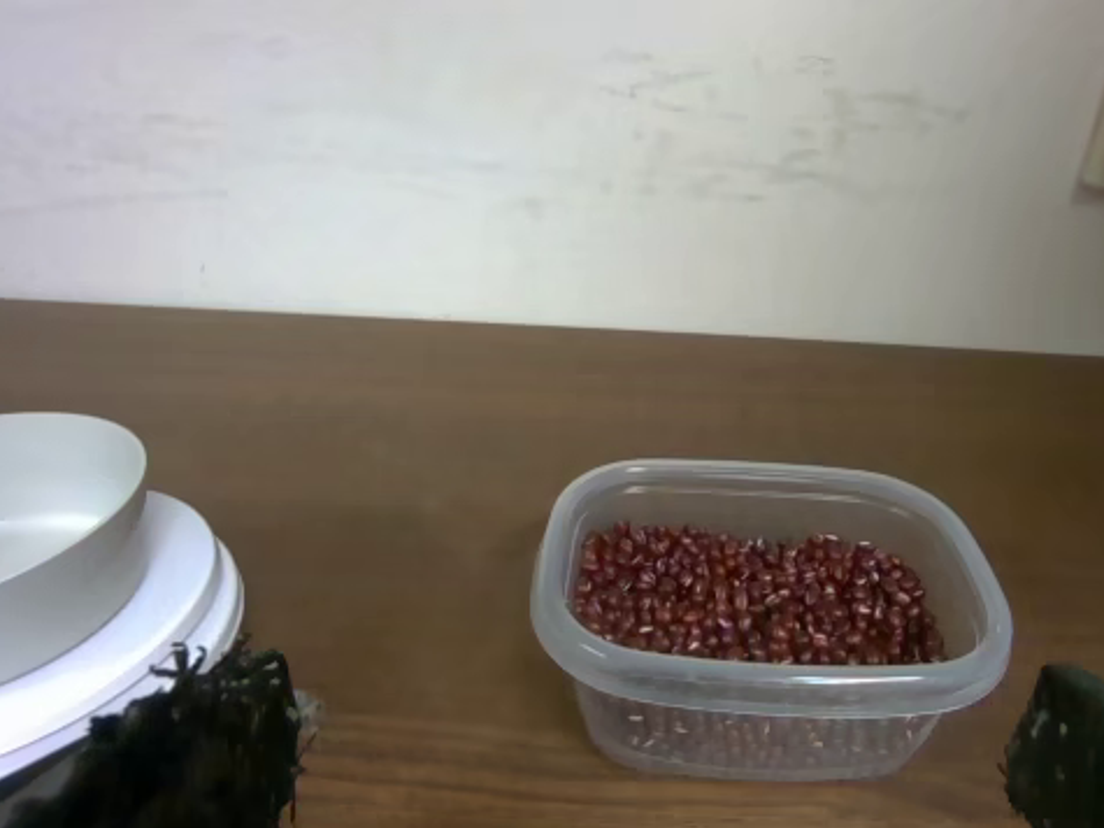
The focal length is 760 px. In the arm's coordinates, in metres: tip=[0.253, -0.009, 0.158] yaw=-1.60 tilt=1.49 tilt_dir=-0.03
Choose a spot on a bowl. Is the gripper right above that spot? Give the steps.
Bowl: at (36, 473)
Spot straight below the gripper: below the image
Error right in the image ≈ -0.252 m
Error up in the image ≈ 0.185 m
Image right, in the arm's axes = (cos(yaw), sin(yaw)) = (cos(-1.60), sin(-1.60)) = (-0.029, -1.000)
Image up, in the arm's axes = (-sin(yaw), cos(yaw)) = (1.000, -0.029)
Move = error right × image right + error up × image up = -0.252 × (-0.029, -1.000) + 0.185 × (1.000, -0.029) = (0.192, 0.247) m
Goal = tip + move = (0.253, -0.009) + (0.192, 0.247) = (0.445, 0.238) m
Length of the move = √(0.192² + 0.247²) = 0.313 m
Lined up (within 0.02 m)? 0.313 ≥ 0.02, so no
